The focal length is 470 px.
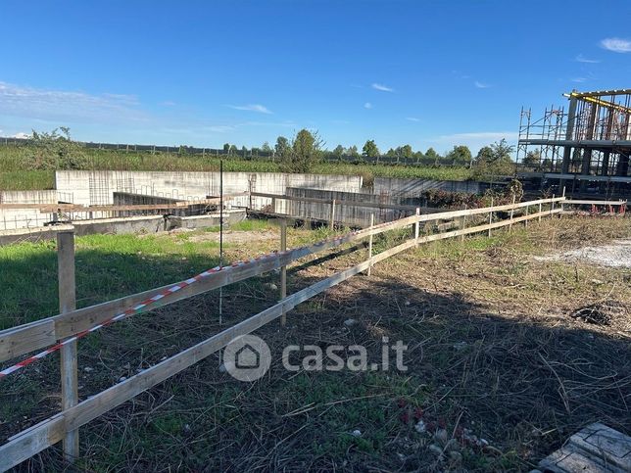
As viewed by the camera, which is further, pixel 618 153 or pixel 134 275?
pixel 618 153

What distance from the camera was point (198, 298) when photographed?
645 centimetres

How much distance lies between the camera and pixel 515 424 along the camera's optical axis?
357 cm

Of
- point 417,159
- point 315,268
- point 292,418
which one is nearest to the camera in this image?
point 292,418

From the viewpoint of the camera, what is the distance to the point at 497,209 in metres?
13.4

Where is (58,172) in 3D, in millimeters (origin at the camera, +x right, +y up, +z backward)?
(-10337, 2560, -18703)

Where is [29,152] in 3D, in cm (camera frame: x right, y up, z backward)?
(-1566, 462, -2552)

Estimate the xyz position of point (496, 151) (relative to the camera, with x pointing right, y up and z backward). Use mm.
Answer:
(13450, 6342, -34625)

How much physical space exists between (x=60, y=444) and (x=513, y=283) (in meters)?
7.01

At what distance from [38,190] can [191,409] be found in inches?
735

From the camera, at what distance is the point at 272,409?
12.0 ft

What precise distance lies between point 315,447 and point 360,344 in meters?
1.90

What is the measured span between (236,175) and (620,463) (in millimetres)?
22126

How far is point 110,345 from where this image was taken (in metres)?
4.77

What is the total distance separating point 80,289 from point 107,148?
45.9m

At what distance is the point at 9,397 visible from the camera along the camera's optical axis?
146 inches

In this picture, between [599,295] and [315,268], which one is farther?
[315,268]

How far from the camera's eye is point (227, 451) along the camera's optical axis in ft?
10.3

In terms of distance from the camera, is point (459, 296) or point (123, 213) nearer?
point (459, 296)

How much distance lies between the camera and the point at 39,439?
2.47 m

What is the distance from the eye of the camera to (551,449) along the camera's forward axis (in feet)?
10.7

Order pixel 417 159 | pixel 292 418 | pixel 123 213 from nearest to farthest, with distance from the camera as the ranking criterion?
pixel 292 418
pixel 123 213
pixel 417 159

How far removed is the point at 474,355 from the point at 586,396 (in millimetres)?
1029
